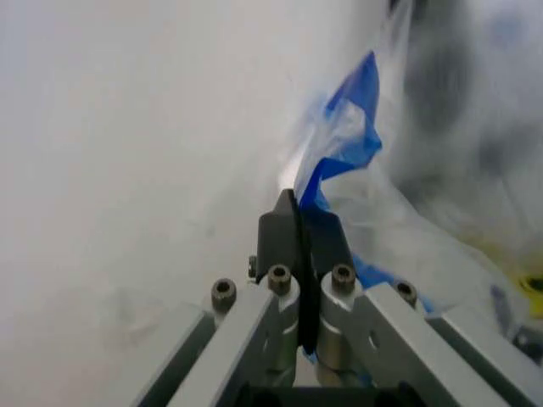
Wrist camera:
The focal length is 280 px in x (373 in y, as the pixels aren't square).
| viewer distance to point (148, 300) | 33.2 cm |
| depth at point (258, 97) | 27.9 cm |
| lens-to-point (127, 43) distance | 23.8 cm |
| est. distance point (258, 97) to point (520, 249) | 32.7 cm |
| point (456, 109) distance to camera | 28.0 cm |
| range to point (135, 170) | 27.7 cm |
